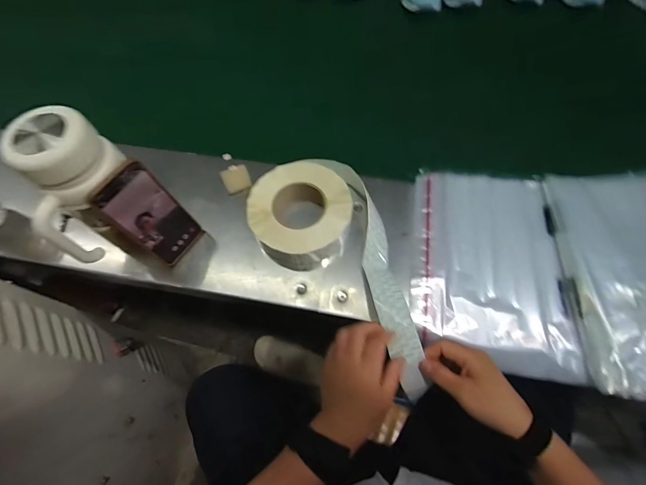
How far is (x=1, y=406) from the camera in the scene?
433mm

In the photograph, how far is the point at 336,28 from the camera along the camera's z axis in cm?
66.6

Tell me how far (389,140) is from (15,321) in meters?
0.666

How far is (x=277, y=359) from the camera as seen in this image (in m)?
1.065

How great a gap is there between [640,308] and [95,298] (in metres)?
1.236

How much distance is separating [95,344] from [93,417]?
4.99 inches

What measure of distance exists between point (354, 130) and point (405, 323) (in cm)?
44.9

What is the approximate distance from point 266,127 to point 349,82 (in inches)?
8.89

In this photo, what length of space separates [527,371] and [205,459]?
0.528 meters

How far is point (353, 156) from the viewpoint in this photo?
738 mm

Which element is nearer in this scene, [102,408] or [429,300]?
[429,300]

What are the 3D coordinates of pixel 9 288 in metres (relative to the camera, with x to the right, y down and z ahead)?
(-0.461, 0.068, 0.506)

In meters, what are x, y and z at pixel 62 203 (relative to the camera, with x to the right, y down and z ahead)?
(-0.300, -0.045, 0.396)

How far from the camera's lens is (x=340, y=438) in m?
0.348

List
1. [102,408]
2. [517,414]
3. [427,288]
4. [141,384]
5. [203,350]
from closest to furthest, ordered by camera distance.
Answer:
1. [517,414]
2. [427,288]
3. [102,408]
4. [141,384]
5. [203,350]

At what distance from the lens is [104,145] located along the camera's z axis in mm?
413

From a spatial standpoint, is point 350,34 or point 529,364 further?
point 350,34

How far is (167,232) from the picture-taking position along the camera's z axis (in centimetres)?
48.9

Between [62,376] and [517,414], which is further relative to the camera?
[62,376]

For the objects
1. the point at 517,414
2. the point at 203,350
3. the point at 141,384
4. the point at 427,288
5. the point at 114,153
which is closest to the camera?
the point at 517,414

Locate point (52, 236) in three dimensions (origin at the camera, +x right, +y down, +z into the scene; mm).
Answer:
(-318, -7, 403)

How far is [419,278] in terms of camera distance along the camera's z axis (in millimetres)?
493

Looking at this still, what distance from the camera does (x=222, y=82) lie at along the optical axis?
786 mm
